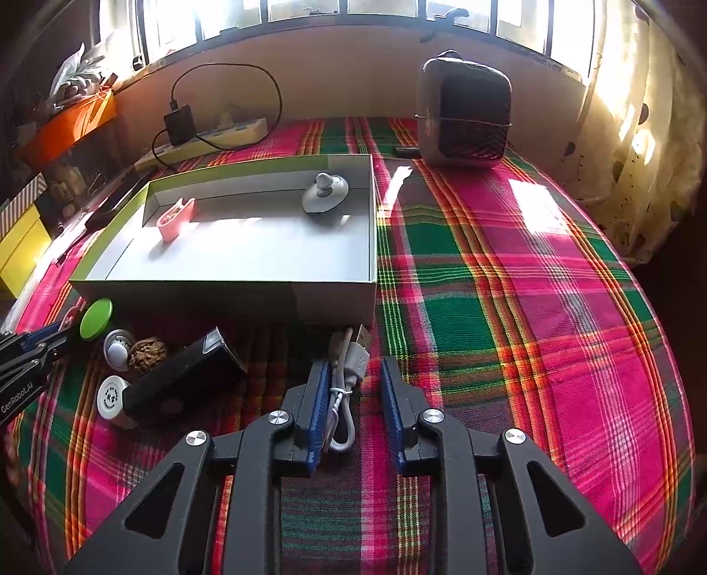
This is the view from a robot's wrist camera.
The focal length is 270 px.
Operator: 20 centimeters — is the box located at x=221, y=292 closer than that to the camera?
Robot: yes
Operator: 40 centimeters — is the small heater located at x=464, y=122 closer than that to the camera?
Robot: yes
Operator: 25 centimeters — is the spot at pixel x=269, y=119 closer than that to the camera?
Robot: no
Operator: 30 centimeters — is the spot at pixel x=467, y=367 closer than that to the camera?
Robot: yes
Operator: 30 centimeters — is the spot at pixel x=517, y=211 closer than that to the camera?
Robot: yes
